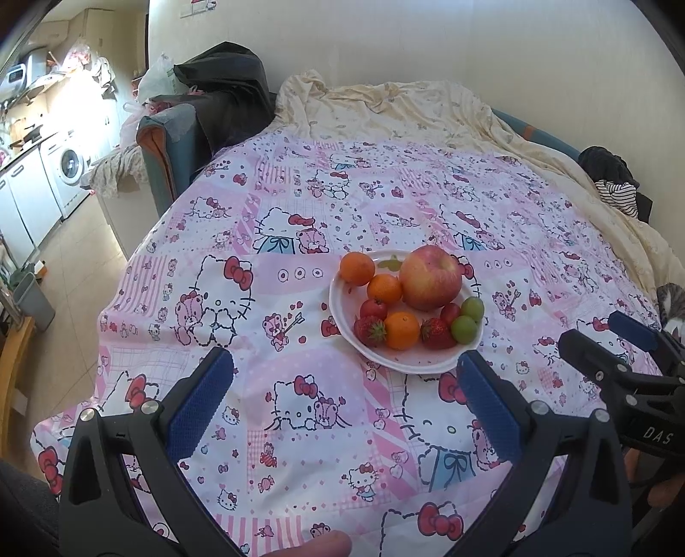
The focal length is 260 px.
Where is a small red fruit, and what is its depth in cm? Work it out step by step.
Location: (376, 308)
Endpoints: (360, 307), (387, 311)
Apparent size = √((387 - 360)² + (311 - 307)²) = 27 px
Real size ≈ 3.1 cm
Depth = focal length · real size / apparent size = 260 · 3.1 / 27 = 29.9 cm
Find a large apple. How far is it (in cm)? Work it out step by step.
Location: (429, 273)
Endpoints: (421, 247), (438, 307)
Apparent size = √((438 - 421)² + (307 - 247)²) = 62 px
Real size ≈ 7.7 cm
Depth = focal length · real size / apparent size = 260 · 7.7 / 62 = 32.3 cm
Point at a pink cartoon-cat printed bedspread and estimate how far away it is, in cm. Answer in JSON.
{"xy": [320, 439], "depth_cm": 19.9}
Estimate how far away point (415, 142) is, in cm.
89.3
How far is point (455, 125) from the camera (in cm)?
112.5
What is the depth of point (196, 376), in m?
0.08
